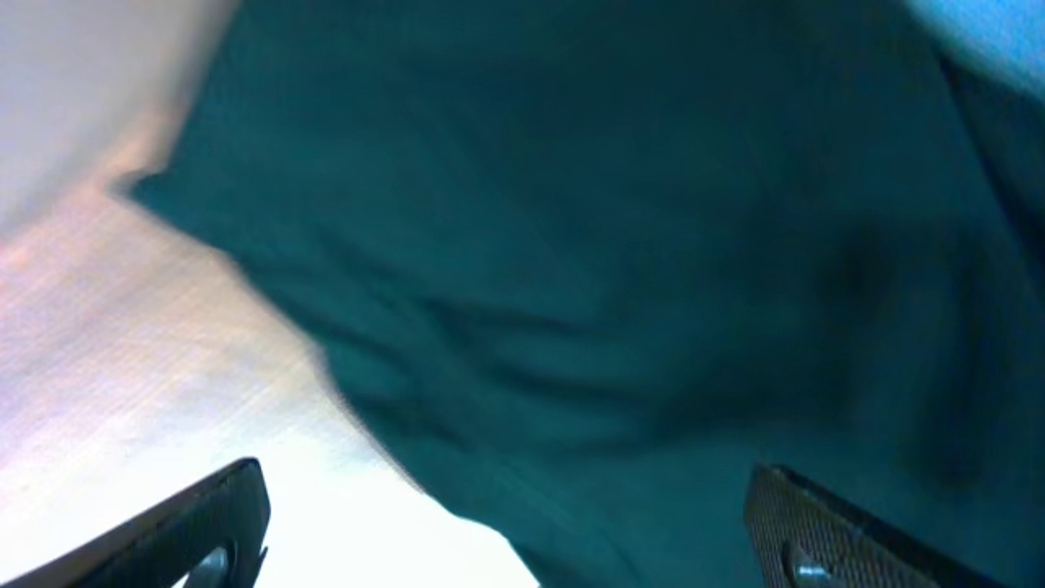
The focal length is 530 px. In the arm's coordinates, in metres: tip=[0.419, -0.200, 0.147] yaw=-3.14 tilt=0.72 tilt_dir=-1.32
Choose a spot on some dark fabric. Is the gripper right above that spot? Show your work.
Dark fabric: at (567, 155)
Where the gripper would land: (583, 457)
Gap right in the image ≈ -0.004 m
Gap up in the image ≈ 0.136 m
Image right, in the arm's axes = (cos(yaw), sin(yaw)) = (cos(-3.14), sin(-3.14)) = (-1.000, -0.002)
Image up, in the arm's axes = (-sin(yaw), cos(yaw)) = (0.002, -1.000)
Move = gap right × image right + gap up × image up = -0.004 × (-1.000, -0.002) + 0.136 × (0.002, -1.000) = (0.004, -0.136) m
New position = tip + move = (0.419, -0.200) + (0.004, -0.136) = (0.423, -0.336) m
Distance to move = √(0.004² + (-0.136)²) = 0.136 m
Lined up (within 0.02 m)? 0.136 ≥ 0.02, so no
